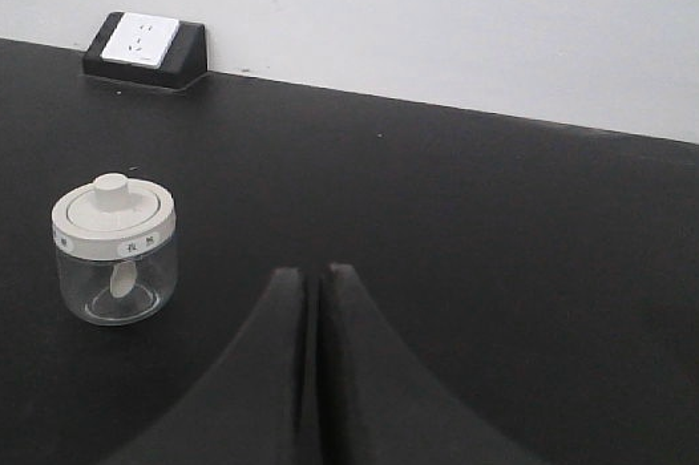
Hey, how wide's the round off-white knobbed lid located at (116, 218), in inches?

About 3.1 inches

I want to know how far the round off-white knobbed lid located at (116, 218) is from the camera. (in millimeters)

About 428 millimeters

